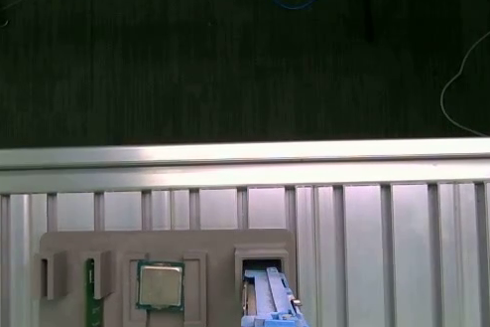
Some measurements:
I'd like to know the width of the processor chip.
3.5 cm.

